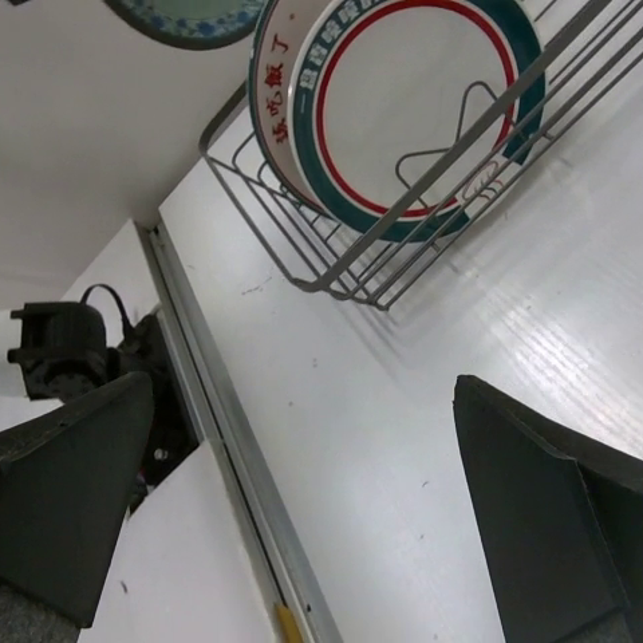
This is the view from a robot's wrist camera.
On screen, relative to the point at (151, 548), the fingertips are higher.
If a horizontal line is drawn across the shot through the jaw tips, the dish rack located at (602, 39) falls above it.
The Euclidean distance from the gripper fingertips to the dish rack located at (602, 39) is 40.5 cm.
